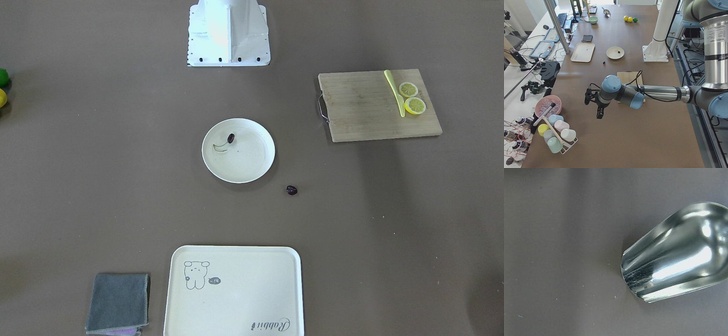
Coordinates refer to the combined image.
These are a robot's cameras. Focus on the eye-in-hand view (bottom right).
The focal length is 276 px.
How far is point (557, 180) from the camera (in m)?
0.359
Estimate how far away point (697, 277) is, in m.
0.334
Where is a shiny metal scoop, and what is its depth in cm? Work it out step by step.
Location: (687, 252)
Edge pixels: (703, 203), (724, 279)
Apparent size = √((724 − 703)² + (279 − 203)²) = 79 px
True size ≈ 9.3 cm
Depth = focal length × true size ÷ apparent size = 276 × 9.3 ÷ 79 = 32.5 cm
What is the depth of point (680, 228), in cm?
33.0
